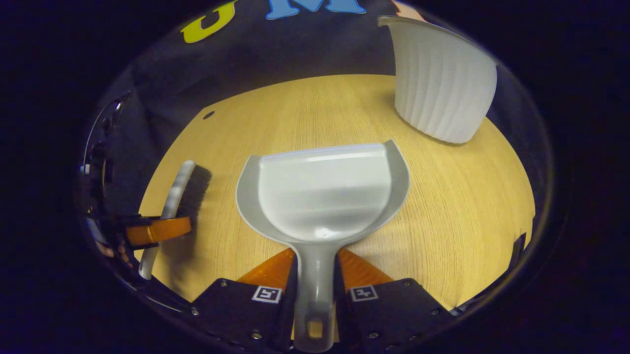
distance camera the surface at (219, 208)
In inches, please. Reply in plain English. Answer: The surface at (219, 208) has a depth from the camera of 8 inches.
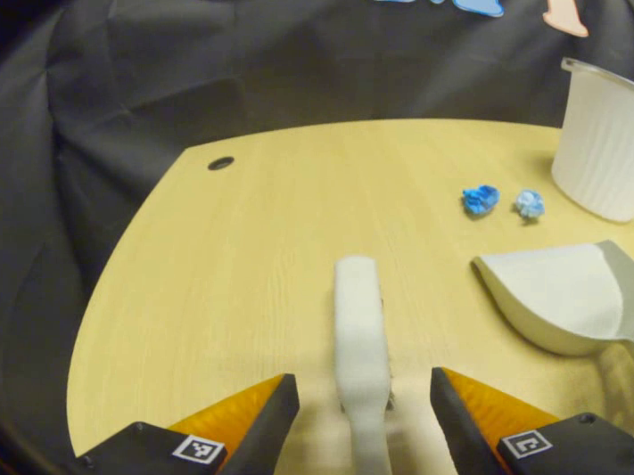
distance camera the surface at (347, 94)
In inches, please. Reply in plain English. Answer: The surface at (347, 94) has a depth from the camera of 23 inches.
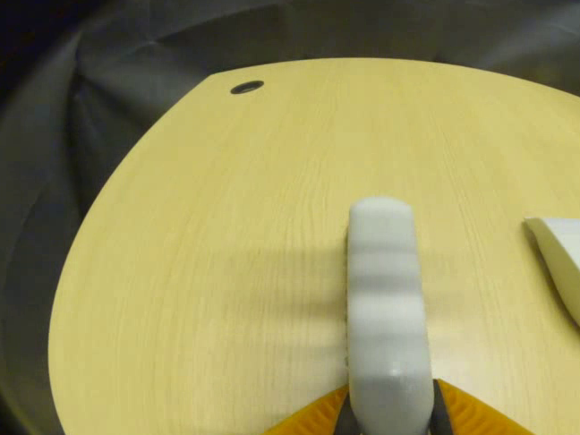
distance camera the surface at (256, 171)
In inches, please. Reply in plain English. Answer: The surface at (256, 171) has a depth from the camera of 11 inches.
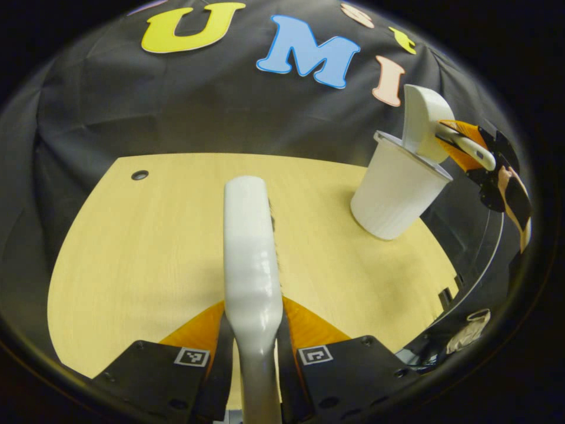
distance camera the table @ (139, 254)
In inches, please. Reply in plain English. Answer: The table @ (139, 254) has a depth from the camera of 10 inches.
